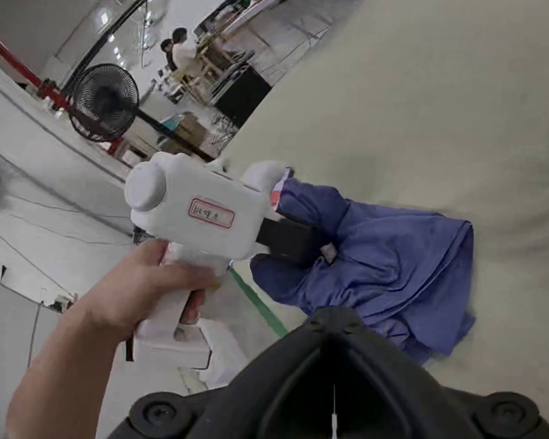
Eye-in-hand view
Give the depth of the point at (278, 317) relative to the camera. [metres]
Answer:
The estimated depth of the point at (278, 317) from the camera is 0.379 m.
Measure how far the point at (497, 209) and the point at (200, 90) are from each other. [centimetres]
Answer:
Measured point to point, the point at (497, 209) and the point at (200, 90) are 401.0 cm apart.
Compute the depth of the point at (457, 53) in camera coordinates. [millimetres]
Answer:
The point at (457, 53) lies at roughly 328 mm from the camera.
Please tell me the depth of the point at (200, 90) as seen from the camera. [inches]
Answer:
The distance from the camera to the point at (200, 90) is 135.7 in.
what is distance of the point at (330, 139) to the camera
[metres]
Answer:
The z-distance from the camera to the point at (330, 139) is 0.469 m.
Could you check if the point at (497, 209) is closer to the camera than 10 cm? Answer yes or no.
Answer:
no
